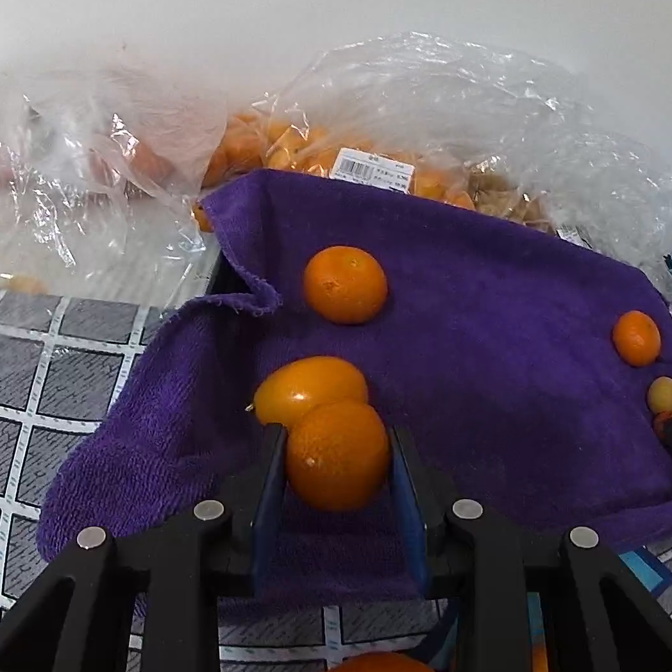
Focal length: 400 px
<question>Does a rightward nudge carry the purple towel seen at (487, 351) away from the centre or toward the centre of the image?</question>
<answer>Away from the centre.</answer>
<question>If the left and right halves of the photo were swapped, would the part of the purple towel seen at (487, 351) end up in the right half?</question>
<answer>No.</answer>
